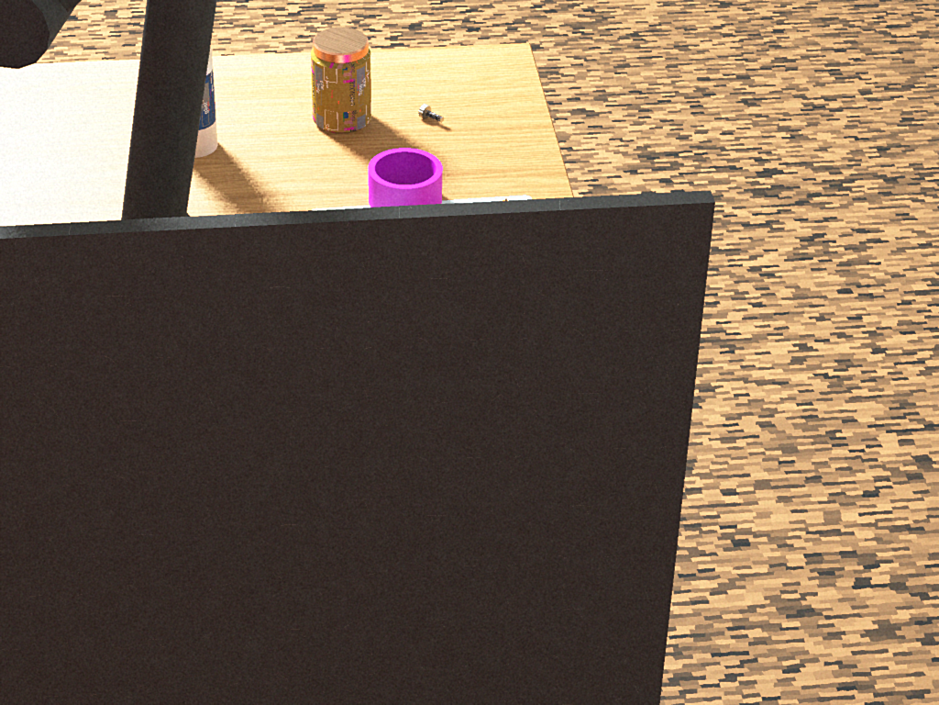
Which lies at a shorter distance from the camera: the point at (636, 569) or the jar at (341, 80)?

the point at (636, 569)

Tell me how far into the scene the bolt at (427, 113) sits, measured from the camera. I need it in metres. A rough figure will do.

2.8 meters

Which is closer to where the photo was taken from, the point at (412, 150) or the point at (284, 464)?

the point at (284, 464)

